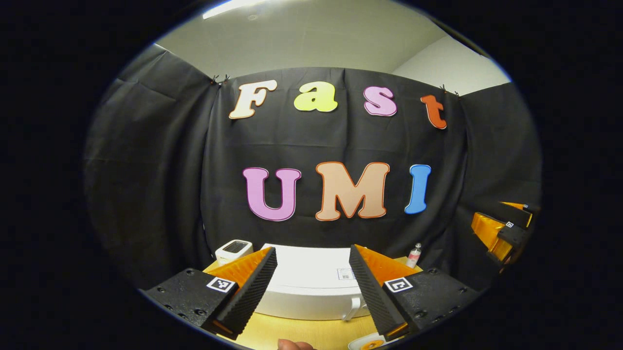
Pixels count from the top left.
> the white microwave oven at [311, 286] or the spot at pixel [254, 234] nearer to camera
The white microwave oven at [311, 286]
> the spot at pixel [295, 169] or the spot at pixel [307, 290] nearer to camera
The spot at pixel [307, 290]
> the spot at pixel [242, 68] or the spot at pixel [233, 142] nearer to camera
The spot at pixel [233, 142]
> Give the depth of the spot at pixel [245, 113] relative to the camera.
737 mm
> More than 2000 mm between the camera and the spot at pixel [279, 157]?
Nope
